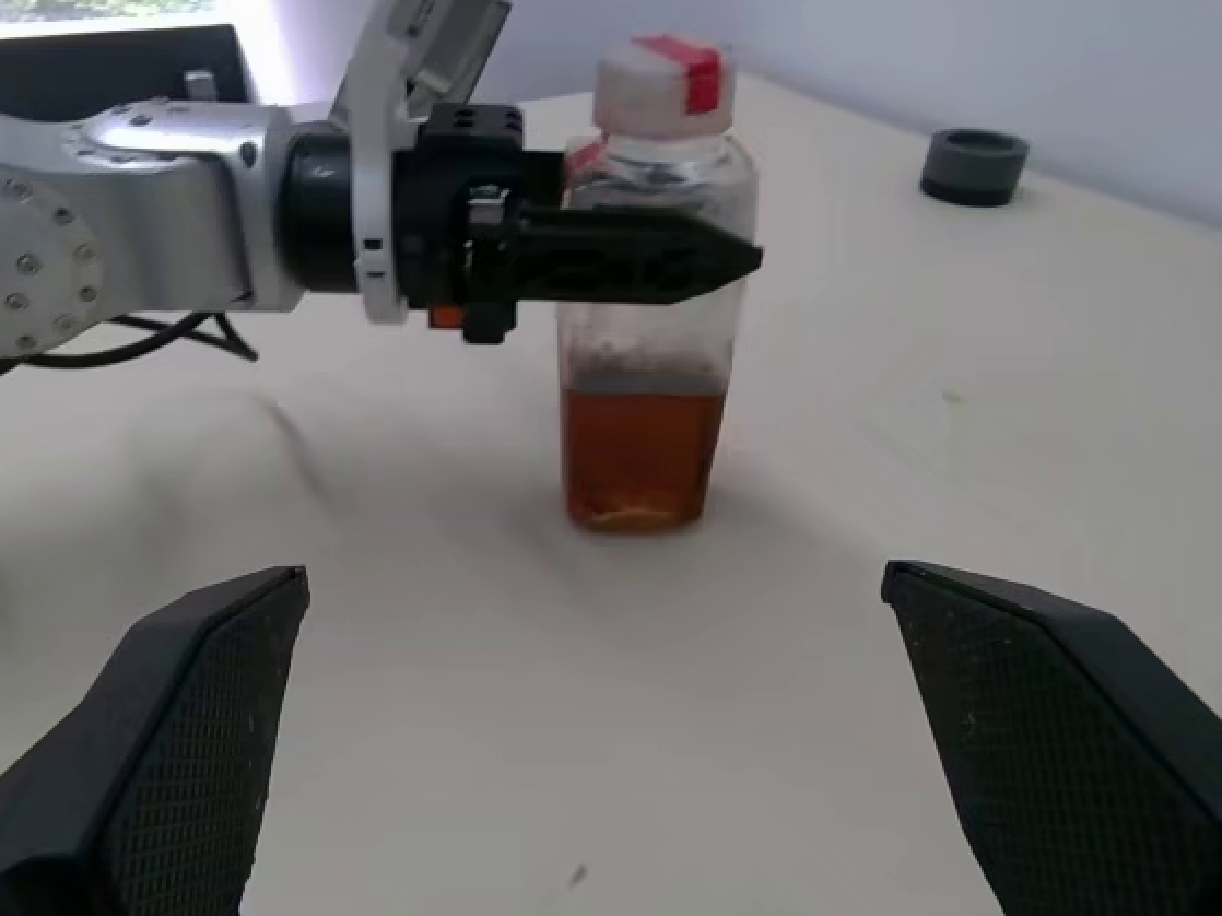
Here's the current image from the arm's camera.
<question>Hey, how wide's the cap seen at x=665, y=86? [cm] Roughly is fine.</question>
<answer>I'd say 4 cm.</answer>
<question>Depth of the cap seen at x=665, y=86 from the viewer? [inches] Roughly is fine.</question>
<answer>Approximately 9 in.</answer>
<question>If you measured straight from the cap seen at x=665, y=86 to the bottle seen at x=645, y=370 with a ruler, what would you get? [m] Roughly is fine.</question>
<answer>It comes to 0.08 m.</answer>
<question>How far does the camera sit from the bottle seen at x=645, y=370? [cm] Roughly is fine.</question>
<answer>The depth is 27 cm.</answer>
